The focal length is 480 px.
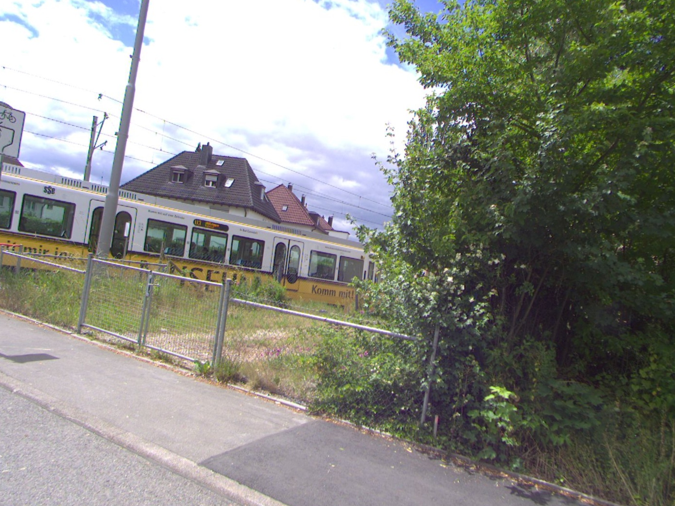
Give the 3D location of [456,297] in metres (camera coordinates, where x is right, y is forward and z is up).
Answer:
(1.18, 4.73, -0.43)

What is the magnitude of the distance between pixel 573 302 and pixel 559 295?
0.65 feet

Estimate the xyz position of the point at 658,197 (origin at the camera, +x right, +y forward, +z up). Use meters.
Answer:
(3.28, 4.91, 0.55)

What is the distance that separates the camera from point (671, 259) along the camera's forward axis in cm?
613

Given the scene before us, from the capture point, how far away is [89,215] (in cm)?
1853

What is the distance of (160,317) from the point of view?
366 inches

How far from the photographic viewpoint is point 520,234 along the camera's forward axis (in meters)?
4.27

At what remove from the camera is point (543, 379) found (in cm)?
417

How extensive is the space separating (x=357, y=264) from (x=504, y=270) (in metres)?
21.4

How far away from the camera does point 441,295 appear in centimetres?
451

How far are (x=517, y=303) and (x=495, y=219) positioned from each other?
141cm

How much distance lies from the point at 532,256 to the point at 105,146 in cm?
1935

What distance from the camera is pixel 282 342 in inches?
343

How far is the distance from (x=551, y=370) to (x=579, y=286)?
1.07 meters

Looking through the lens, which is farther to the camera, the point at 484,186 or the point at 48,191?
the point at 48,191

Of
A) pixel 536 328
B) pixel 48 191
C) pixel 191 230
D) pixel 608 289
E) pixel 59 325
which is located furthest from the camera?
pixel 191 230

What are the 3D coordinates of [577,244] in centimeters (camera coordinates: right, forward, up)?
(226, 451, 8)

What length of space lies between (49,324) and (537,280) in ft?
24.1

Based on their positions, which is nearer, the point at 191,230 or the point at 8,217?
the point at 8,217

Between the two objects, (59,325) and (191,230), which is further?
(191,230)

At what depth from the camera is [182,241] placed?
18.2 m

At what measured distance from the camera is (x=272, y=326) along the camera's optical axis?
10.8 meters

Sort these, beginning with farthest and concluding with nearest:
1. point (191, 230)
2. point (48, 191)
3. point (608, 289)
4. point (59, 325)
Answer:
point (191, 230) → point (48, 191) → point (59, 325) → point (608, 289)
